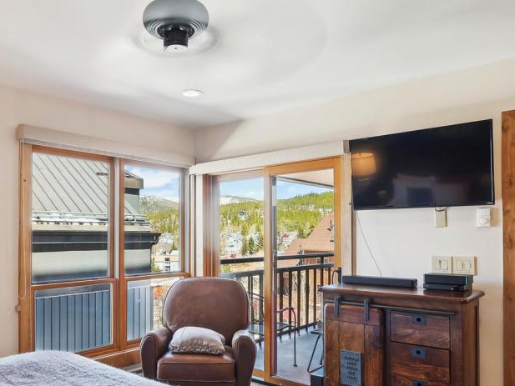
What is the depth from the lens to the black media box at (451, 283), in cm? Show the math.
Opposite edges: (423, 281), (472, 284)
Actual size parallel to the image plane ≈ 30.4 cm
Size in the image = √((472 − 423)² + (284 − 281)²) = 49 px
Focal length ≈ 420 px
Depth = focal length × actual size ÷ size in the image = 420 × 30.4 ÷ 49 = 260.6 cm
